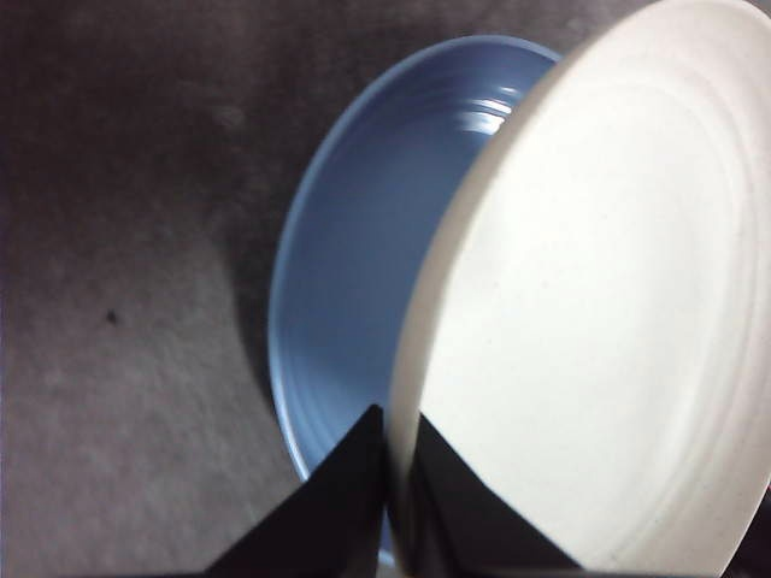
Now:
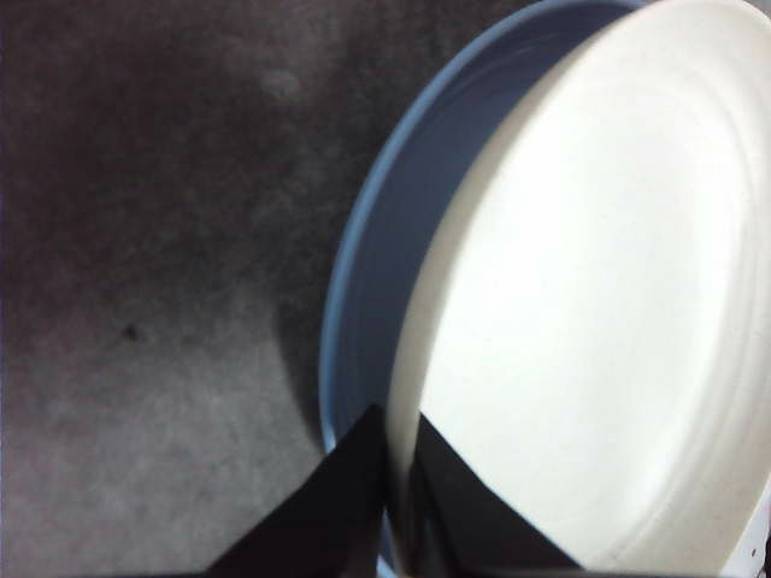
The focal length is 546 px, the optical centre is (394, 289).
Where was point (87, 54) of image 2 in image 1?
[73, 97]
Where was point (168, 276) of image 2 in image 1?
[141, 270]
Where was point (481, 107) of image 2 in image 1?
[398, 129]
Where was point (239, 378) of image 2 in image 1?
[204, 357]
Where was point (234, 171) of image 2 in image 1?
[193, 185]
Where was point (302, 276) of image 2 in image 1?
[256, 271]
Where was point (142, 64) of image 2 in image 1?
[117, 103]
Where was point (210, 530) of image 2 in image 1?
[184, 491]
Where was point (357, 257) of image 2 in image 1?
[300, 253]
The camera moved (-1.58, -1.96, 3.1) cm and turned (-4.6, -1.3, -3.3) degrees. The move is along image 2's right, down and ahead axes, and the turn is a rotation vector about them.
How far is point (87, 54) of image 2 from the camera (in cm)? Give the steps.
In image 1: (73, 97)
Lens distortion: small
Without the rotation = (73, 97) rotated by (4.6, 1.3, 3.3) degrees = (92, 31)
Shift in y = 31 - 54 = -23 px
Pixels from centre = 31 - 289 = -258 px
Depth = (focal length × move down - pixels from centre × move ahead) / shift = (546 × (-1.96) - (-258) × 3.1) / (-23) = (-1070.16 - (-799.8)) / (-23) = -270.36 / (-23) = 11.8 cm
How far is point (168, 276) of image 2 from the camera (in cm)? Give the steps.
In image 1: (141, 270)
Lens distortion: small
Without the rotation = (141, 270) rotated by (4.6, 1.3, 3.3) degrees = (157, 212)
Shift in y = 212 - 276 = -64 px
Pixels from centre = 212 - 289 = -77 px
Depth = (focal length × move down - pixels from centre × move ahead) / shift = (546 × (-1.96) - (-77) × 3.1) / (-64) = (-1070.16 - (-238.7)) / (-64) = -831.46 / (-64) = 13.0 cm
